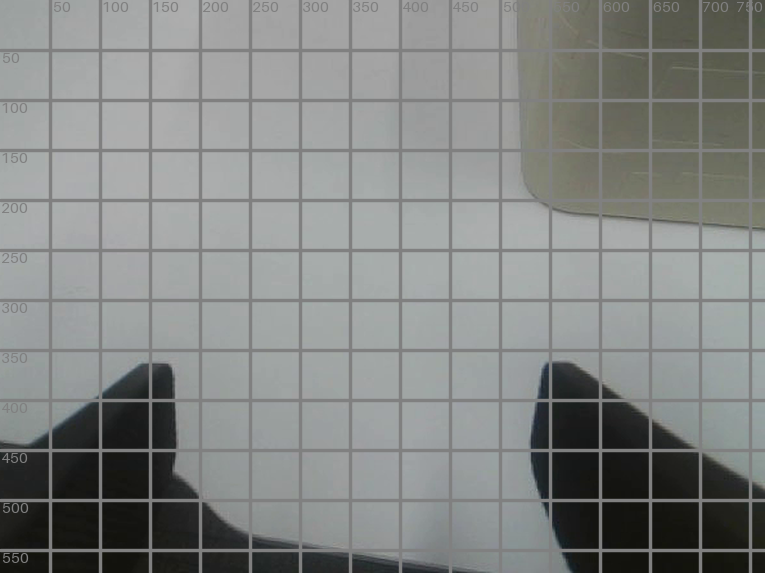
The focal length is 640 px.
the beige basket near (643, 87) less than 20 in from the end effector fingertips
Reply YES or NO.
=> YES.
